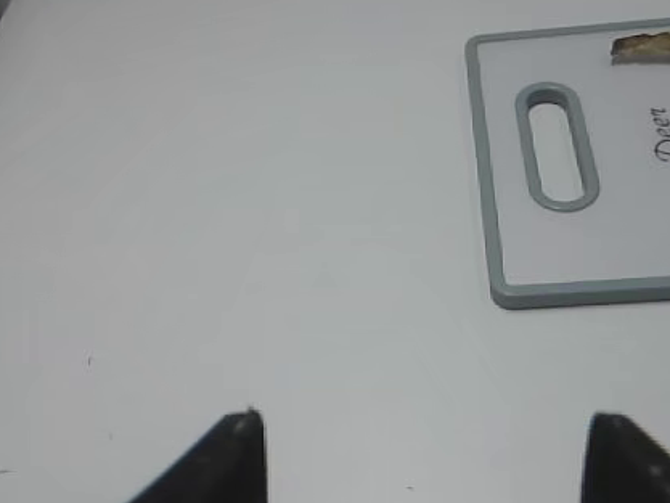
Which is closer to the camera if you compare the spot at pixel [481, 94] and the spot at pixel [167, 457]? the spot at pixel [167, 457]
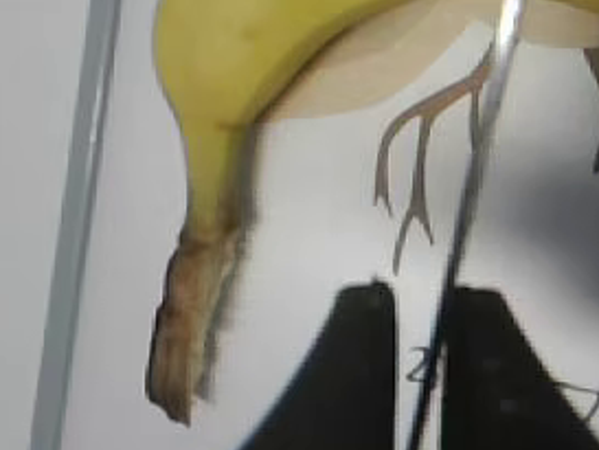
Which is closer to the camera if you compare the spot at pixel [479, 66] and the spot at pixel [134, 387]? the spot at pixel [479, 66]
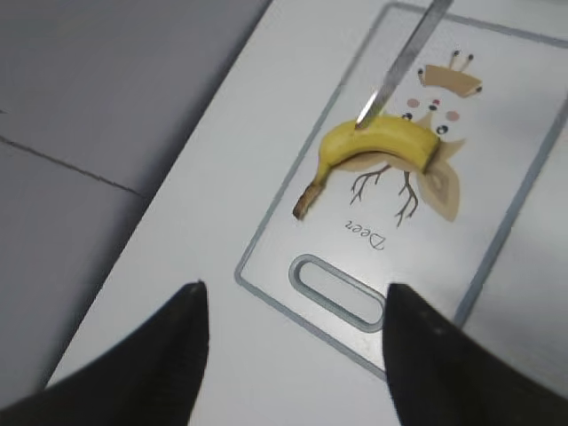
Which is closer to the camera if you compare the spot at pixel [554, 311] and the spot at pixel [424, 167]? the spot at pixel [554, 311]
